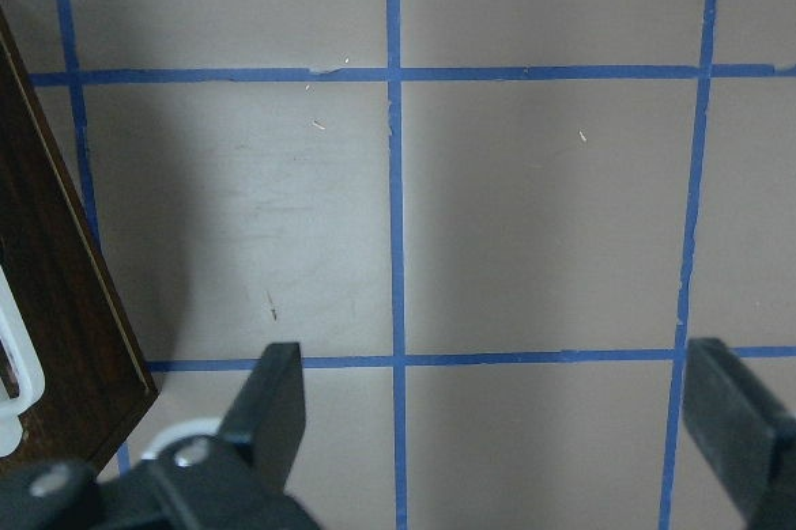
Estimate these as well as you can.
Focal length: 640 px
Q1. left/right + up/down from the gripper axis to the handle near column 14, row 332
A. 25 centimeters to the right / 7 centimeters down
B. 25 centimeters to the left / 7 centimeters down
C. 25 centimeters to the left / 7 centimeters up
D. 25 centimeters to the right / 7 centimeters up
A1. B

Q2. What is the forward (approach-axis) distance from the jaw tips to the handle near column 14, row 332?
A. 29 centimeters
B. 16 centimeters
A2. B

